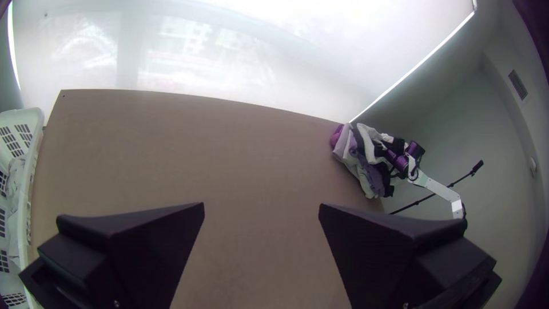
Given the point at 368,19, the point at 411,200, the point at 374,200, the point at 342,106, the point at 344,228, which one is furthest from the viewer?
the point at 411,200

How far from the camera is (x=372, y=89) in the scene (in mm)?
953

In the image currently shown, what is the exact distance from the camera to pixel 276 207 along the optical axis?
19.46 inches

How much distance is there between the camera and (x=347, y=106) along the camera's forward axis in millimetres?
1050

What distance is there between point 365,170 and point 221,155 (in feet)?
1.81

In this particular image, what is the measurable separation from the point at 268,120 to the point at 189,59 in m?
0.34

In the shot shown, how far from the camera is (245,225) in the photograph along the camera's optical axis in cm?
42.8

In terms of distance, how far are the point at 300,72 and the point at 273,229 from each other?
623mm

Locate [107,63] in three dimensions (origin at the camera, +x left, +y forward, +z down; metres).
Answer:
(0.492, 0.438, -0.305)

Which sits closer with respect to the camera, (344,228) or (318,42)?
(344,228)

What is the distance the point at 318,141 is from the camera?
0.73 m

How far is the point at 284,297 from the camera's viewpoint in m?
0.38

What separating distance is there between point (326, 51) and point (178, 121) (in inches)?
24.41

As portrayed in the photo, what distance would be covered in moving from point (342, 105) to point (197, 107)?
2.740 ft

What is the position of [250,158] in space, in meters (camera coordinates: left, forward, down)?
(0.028, 0.528, 0.001)

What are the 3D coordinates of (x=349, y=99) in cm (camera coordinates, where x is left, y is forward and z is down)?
(-50.4, 100.1, -33.1)

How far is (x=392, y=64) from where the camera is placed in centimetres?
79.3

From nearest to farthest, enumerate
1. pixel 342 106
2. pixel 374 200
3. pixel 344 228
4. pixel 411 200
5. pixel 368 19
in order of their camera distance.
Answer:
pixel 344 228 → pixel 368 19 → pixel 374 200 → pixel 342 106 → pixel 411 200

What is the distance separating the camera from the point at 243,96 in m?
0.79

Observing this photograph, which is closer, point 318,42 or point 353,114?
point 318,42

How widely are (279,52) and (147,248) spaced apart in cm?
73.2

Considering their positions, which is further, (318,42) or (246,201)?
(318,42)

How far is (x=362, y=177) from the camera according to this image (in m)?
0.71
